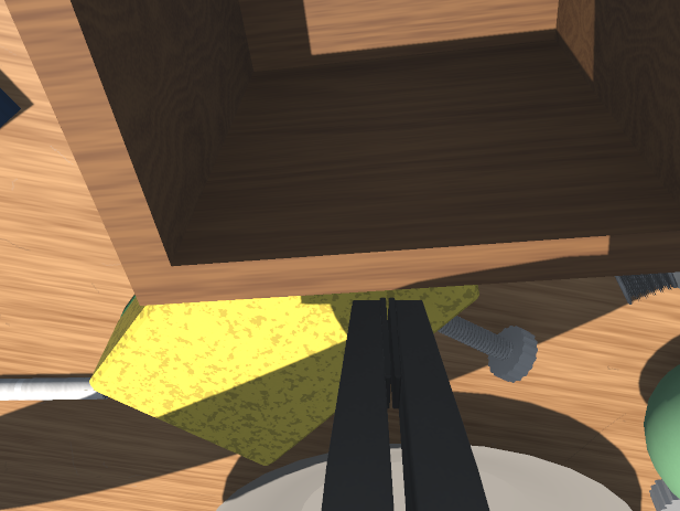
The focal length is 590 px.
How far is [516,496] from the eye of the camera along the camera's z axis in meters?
0.276

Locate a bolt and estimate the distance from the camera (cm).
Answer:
(503, 348), 20.4 cm

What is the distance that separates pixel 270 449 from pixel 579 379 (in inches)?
4.79

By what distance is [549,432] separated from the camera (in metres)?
0.251

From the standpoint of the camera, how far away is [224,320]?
6.58 inches

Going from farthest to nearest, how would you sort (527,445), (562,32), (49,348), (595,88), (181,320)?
(527,445) > (49,348) > (181,320) > (562,32) > (595,88)

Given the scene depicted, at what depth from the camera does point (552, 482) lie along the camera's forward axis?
25.0 cm

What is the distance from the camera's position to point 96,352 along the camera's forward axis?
9.17 inches

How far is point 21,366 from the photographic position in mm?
240

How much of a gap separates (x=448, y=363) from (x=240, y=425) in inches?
3.25

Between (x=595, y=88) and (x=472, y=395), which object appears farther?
(x=472, y=395)

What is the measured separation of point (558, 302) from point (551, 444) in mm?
84

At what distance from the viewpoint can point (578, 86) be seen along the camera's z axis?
12.6cm

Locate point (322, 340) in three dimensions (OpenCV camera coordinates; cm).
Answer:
(-0.5, 2.5, 17.0)

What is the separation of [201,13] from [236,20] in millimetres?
28

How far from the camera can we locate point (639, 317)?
20.9cm

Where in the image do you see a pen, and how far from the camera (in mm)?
(40, 389), 237 mm

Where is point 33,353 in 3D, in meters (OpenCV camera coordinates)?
(-0.122, 0.039, 0.235)

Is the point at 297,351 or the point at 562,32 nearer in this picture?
the point at 562,32
